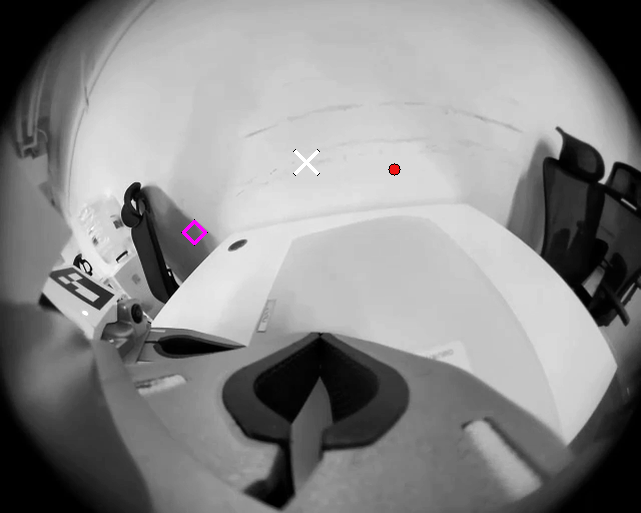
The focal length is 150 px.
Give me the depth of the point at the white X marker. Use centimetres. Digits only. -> 40.7
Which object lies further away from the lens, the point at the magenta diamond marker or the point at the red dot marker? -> point at the magenta diamond marker
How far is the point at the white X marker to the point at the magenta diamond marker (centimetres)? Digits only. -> 59.7
